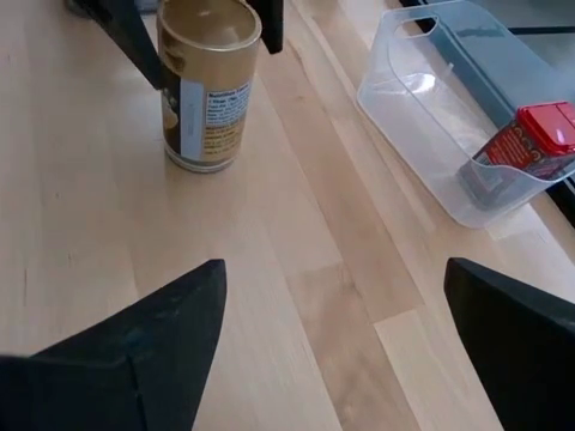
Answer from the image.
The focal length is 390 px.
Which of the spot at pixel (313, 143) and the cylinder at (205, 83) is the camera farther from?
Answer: Looks like the spot at pixel (313, 143).
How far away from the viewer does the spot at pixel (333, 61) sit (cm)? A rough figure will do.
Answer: Depth: 41 centimetres.
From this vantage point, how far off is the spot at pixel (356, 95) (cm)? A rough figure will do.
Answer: Around 39 centimetres.
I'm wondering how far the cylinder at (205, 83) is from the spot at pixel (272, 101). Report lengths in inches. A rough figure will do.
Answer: They're about 6 inches apart.
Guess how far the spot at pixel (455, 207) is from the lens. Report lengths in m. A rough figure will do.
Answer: Somewhere near 0.33 metres.
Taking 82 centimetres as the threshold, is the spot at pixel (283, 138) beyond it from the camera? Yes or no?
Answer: No.
